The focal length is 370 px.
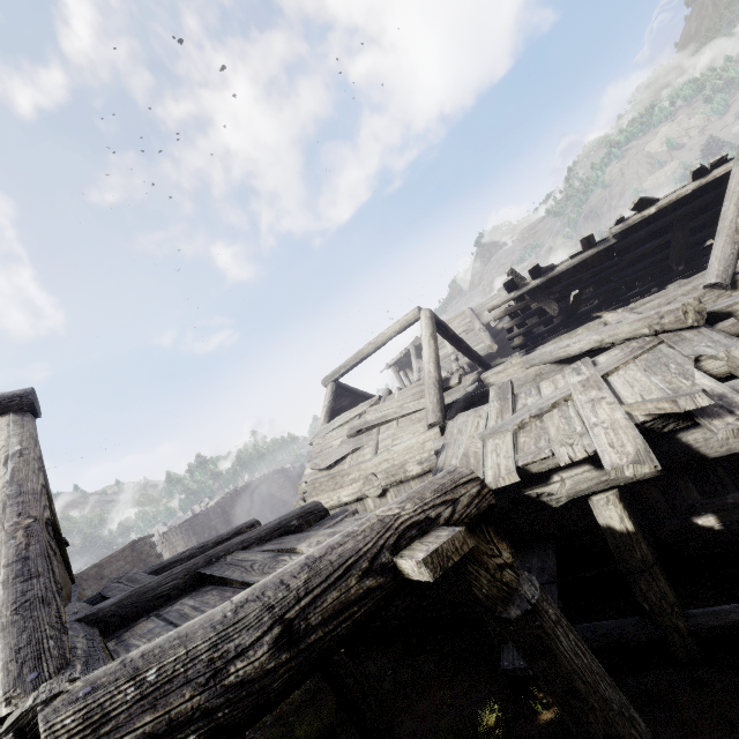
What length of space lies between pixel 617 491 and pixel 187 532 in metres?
39.2

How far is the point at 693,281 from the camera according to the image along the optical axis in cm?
989

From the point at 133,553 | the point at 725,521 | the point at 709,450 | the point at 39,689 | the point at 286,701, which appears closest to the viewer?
the point at 39,689

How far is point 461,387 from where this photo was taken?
14.4 meters

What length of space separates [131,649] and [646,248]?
1429 cm

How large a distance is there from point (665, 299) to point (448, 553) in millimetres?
10866

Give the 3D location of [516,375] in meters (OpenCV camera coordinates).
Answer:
(3.92, 0.17, 9.84)

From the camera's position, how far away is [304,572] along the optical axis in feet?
5.82

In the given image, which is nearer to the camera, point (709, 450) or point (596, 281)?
point (709, 450)

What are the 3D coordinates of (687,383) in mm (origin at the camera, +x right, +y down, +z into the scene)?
(3999, 181, 4645)

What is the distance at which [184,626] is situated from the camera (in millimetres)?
1516

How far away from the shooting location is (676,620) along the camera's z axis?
478 cm

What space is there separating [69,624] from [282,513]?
44718mm

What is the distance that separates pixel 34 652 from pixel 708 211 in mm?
15289

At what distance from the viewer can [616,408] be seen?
4.94 m

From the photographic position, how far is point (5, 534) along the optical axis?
2332 mm

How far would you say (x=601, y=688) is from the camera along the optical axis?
243 cm

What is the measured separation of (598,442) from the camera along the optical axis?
448 centimetres

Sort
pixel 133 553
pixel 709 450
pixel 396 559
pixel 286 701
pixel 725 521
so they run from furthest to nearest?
pixel 133 553
pixel 286 701
pixel 725 521
pixel 709 450
pixel 396 559

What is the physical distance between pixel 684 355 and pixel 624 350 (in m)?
1.09

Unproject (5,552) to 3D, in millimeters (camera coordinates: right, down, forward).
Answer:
(-2124, 1067, 2154)

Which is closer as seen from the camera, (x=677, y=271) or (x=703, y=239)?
(x=703, y=239)

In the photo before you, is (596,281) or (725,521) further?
(596,281)
